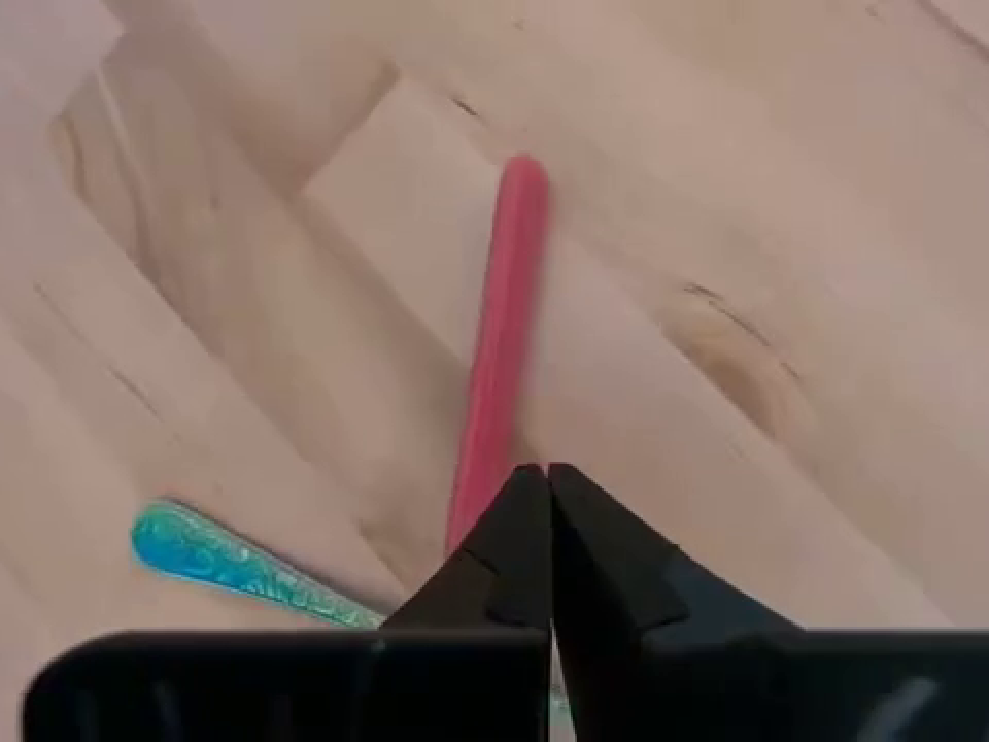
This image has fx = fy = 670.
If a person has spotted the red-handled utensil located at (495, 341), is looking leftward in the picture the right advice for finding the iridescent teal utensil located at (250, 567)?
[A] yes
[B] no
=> A
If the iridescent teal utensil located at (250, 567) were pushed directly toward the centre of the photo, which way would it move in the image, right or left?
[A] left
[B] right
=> B
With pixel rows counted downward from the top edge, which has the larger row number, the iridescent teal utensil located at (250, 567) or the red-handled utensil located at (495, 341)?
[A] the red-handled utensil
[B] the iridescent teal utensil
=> B
